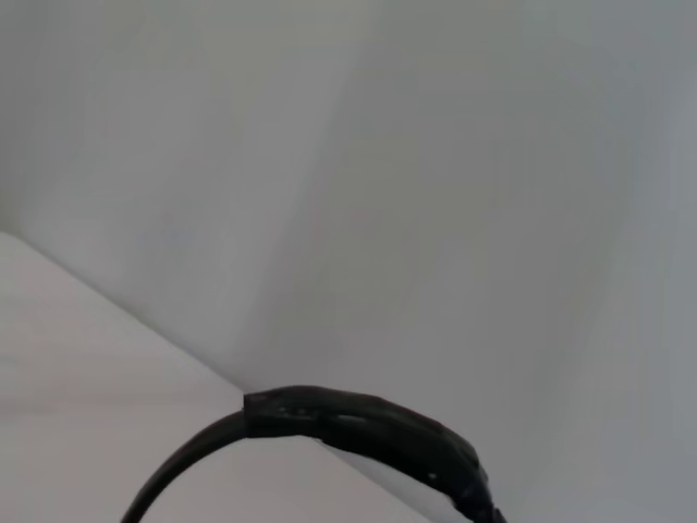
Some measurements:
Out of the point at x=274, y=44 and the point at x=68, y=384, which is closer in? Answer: the point at x=68, y=384
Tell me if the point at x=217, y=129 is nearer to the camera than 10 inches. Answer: nope
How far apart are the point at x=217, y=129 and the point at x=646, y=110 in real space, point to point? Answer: about 15.5 inches
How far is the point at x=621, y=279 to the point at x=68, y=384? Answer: about 15.5 inches
